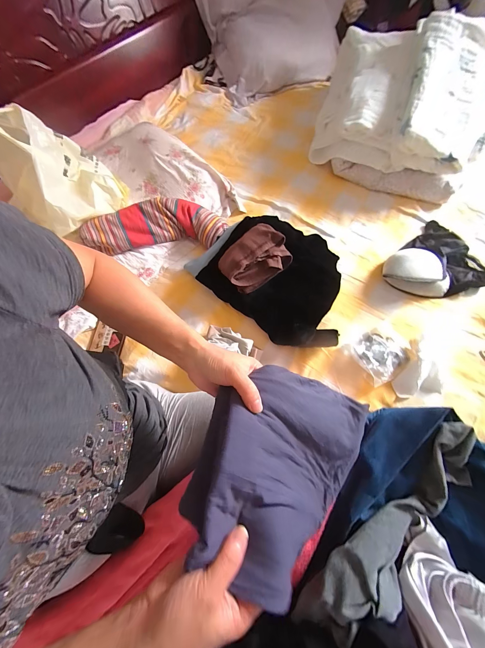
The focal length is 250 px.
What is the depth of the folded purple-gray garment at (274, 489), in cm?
30.9
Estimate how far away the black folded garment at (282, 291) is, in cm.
59.2
